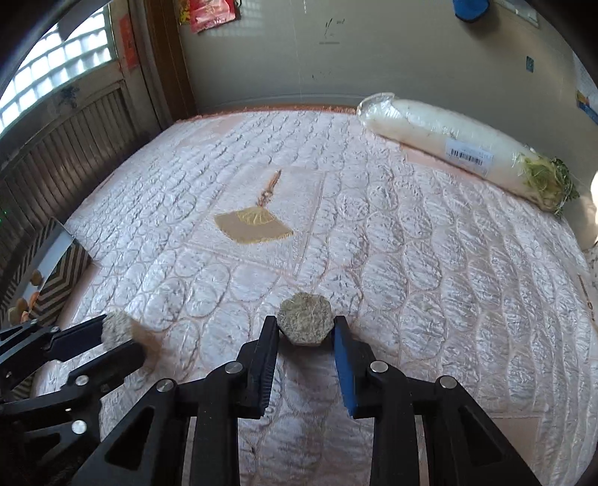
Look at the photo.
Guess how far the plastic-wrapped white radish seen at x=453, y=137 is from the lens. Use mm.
190 millimeters
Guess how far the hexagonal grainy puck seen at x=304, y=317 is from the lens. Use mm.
114 millimeters
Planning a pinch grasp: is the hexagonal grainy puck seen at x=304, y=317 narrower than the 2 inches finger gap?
yes
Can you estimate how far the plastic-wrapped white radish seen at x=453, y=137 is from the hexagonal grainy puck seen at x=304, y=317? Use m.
0.257 meters
